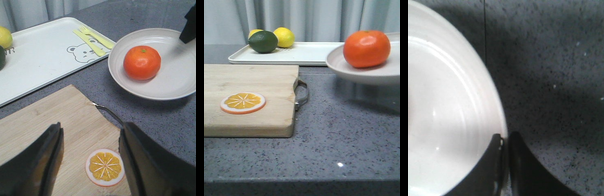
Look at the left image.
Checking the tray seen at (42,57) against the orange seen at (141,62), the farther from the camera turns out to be the tray.
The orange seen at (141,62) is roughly 7.4 centimetres across.
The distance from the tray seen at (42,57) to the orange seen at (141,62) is 27.1 centimetres.
